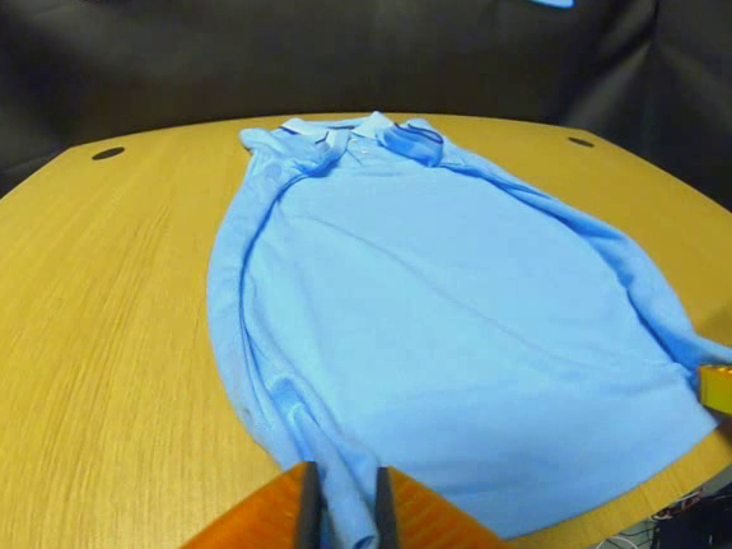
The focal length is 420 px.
- If I'm looking through this camera, how far away is the surface at (x=273, y=77)?
- 60.7 centimetres
- How far does the camera sit from the shirt seen at (x=419, y=334)? Not visible? Then just say "None".
- 20.7 centimetres
- Quick one: depth of the table seen at (x=50, y=359)? Not visible? Then just say "None".
- 17.5 centimetres
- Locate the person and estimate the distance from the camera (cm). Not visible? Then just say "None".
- None
